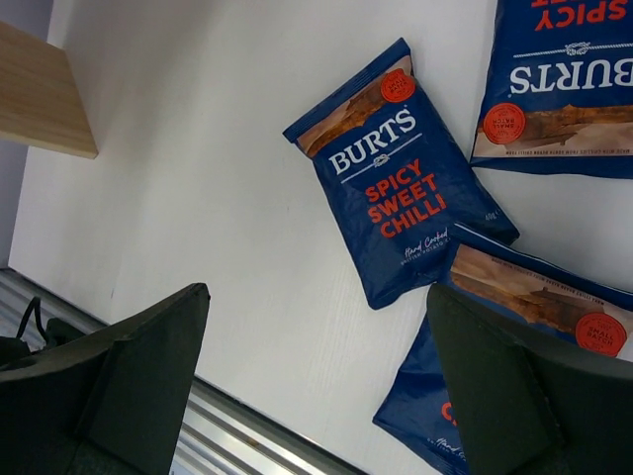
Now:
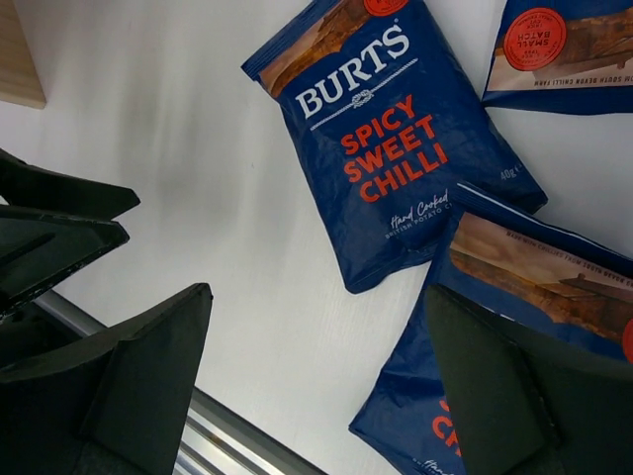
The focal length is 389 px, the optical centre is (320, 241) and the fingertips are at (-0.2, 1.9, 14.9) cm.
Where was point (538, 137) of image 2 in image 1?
[510, 189]
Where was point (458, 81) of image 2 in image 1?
[452, 150]
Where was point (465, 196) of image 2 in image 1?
[460, 232]
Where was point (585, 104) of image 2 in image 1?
[541, 167]
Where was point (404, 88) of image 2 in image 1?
[412, 154]
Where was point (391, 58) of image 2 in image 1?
[402, 132]
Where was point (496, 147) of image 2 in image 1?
[481, 197]
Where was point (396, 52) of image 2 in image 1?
[406, 128]
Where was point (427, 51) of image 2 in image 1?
[429, 128]
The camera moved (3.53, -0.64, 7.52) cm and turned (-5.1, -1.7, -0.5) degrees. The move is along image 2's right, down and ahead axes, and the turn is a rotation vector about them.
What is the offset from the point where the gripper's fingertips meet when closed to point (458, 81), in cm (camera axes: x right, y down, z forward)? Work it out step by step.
In image 1: (452, 150)
Lens distortion: small
Corrected for the turn = (452, 150) rotated by (5.1, 1.7, 0.5) degrees = (470, 113)
Parallax in y = 113 − 81 = 32 px
Pixels from centre = 113 − 241 = -128 px
Depth = (focal length × move down − pixels from centre × move ahead) ÷ parallax = (389 × (-0.64) − (-128) × 7.52) ÷ 32 = (-248.96 − (-962.56)) ÷ 32 = 713.6 ÷ 32 = 22.3 cm
Right of the camera ≈ 8.0 cm
Down from the camera ≈ -9.3 cm
From the fingertips = (right, down, depth) − fingertips = (8.0, -9.3, 22.3) − (-0.2, 1.9, 14.9) = (8.2, -11.2, 7.4) cm
Would the fingertips close on that exact spot? no
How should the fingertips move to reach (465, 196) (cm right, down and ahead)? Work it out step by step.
In image 1: (460, 232)
Lens distortion: small
Corrected for the turn = (460, 232) rotated by (5.1, 1.7, 0.5) degrees = (474, 198)
Parallax in x = 474 − 465 = 9 px, too small to triangulate
Depth ≈ 21.7 cm
Right of the camera = (x − centre x) × depth ÷ focal length = (465 − 320) × 21.7 ÷ 389 = 8.1 cm
Down from the camera = (y − centre y) × depth ÷ focal length = (196 − 241) × 21.7 ÷ 389 = -2.5 cm
From the fingertips = (right, down, depth) − fingertips = (8.1, -2.5, 21.7) − (-0.2, 1.9, 14.9) = (8.3, -4.4, 6.8) cm
Would the fingertips close on that exact spot? no
